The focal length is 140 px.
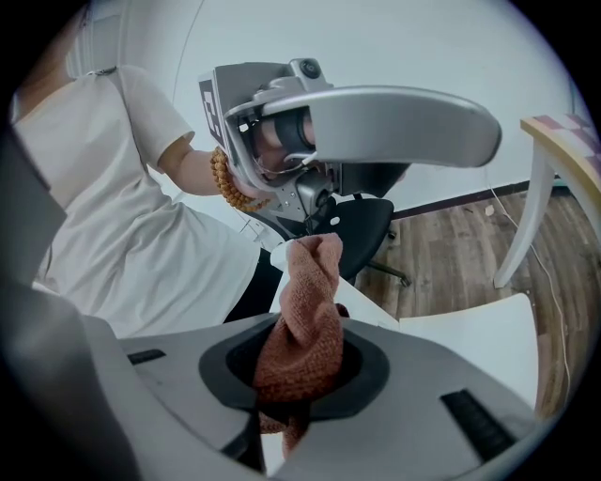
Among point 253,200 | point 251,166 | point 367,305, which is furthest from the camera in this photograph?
point 367,305

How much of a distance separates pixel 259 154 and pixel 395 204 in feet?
3.804

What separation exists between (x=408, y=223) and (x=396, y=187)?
1.033ft

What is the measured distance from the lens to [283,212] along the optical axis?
0.535ft

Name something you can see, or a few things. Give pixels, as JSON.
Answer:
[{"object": "cloth", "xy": [305, 319]}]

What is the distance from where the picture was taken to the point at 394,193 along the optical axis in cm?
88.0

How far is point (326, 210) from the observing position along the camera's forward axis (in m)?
0.995

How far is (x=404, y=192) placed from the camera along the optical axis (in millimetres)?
843

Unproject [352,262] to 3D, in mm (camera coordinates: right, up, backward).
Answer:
(237, -103, -607)

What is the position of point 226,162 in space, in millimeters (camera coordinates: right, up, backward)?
(-81, 86, -136)

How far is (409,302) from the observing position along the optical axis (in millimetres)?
648

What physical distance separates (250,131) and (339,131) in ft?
0.239

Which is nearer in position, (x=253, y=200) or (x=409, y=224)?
(x=253, y=200)

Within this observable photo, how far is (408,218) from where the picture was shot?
0.972 metres

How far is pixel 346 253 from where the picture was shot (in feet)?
2.185

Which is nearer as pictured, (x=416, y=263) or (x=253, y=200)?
(x=253, y=200)

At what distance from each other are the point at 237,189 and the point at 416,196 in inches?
45.37

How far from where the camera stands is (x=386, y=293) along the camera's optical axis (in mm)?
777
